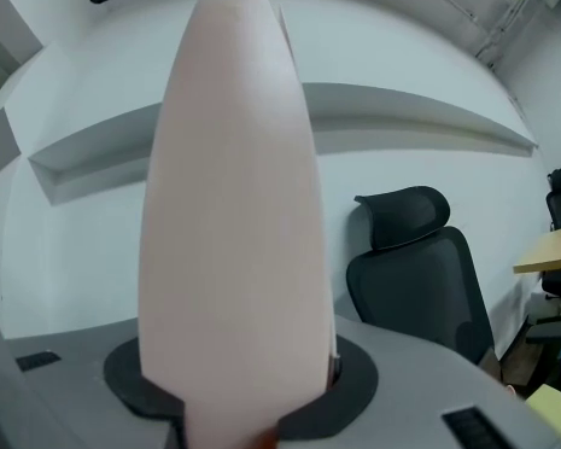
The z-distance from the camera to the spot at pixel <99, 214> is 41 centimeters.
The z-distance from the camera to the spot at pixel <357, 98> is 56 centimeters.
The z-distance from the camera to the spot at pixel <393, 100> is 59 centimeters.
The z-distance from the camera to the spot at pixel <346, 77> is 49 centimeters.
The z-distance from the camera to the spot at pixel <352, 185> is 59 centimeters.
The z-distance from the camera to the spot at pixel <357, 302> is 38 centimeters.
